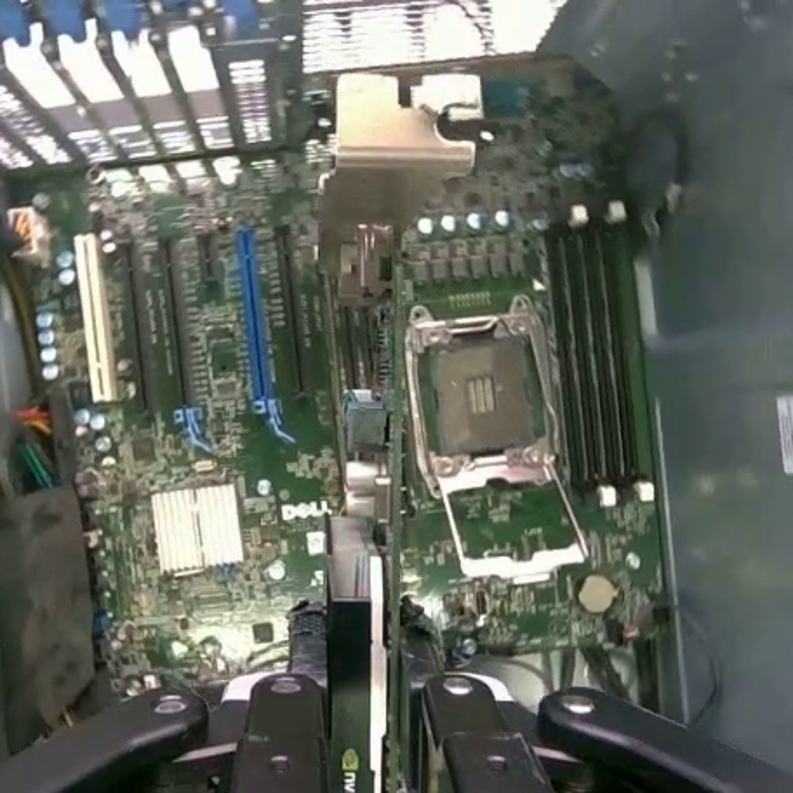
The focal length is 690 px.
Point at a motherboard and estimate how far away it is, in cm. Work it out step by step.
Pixel: (213, 360)
Opposite edges: (75, 410), (638, 345)
Apparent span = √((638 - 75)² + (410 - 345)²) = 567 px
True span ≈ 30.2 cm
Depth = focal length · true span / apparent span = 690 · 30.2 / 567 = 36.8 cm
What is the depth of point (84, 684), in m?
0.326
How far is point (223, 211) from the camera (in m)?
0.363
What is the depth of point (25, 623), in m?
0.270
